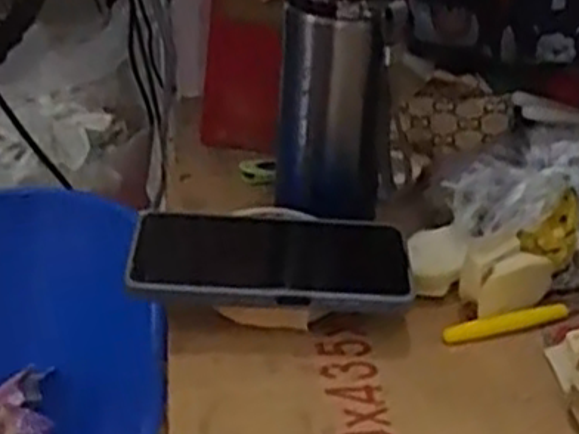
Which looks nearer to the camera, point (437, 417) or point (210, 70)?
point (437, 417)

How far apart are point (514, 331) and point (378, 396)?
0.334 ft

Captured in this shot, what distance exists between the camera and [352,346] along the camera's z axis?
0.561 m

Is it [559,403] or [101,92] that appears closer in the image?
[559,403]

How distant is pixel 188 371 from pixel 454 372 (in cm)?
14.8

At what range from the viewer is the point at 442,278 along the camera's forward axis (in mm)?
593

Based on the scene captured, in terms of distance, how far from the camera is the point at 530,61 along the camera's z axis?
0.655 meters

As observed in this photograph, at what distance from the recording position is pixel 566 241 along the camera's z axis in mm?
593

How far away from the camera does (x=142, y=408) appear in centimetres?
76.8

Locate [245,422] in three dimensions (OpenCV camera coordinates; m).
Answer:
(-0.022, 0.105, 0.500)

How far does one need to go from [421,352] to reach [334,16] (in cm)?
20.1

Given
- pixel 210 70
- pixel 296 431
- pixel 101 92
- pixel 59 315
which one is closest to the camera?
pixel 296 431

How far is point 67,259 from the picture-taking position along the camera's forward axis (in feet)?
2.650

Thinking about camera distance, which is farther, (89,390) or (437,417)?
(89,390)

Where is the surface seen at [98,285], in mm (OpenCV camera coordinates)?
(-158, 57, 811)

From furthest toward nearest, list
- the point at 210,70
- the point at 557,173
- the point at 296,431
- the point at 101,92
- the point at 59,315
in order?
the point at 101,92 > the point at 59,315 > the point at 210,70 > the point at 557,173 > the point at 296,431

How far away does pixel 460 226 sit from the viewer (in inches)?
23.77

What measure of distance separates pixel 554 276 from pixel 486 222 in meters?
0.053

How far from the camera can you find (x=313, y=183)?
62.6cm

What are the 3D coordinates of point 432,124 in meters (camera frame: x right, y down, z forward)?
(0.103, -0.067, 0.701)

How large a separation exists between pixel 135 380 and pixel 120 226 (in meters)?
0.125

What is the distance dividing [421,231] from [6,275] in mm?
376

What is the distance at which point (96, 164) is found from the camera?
4.427 feet
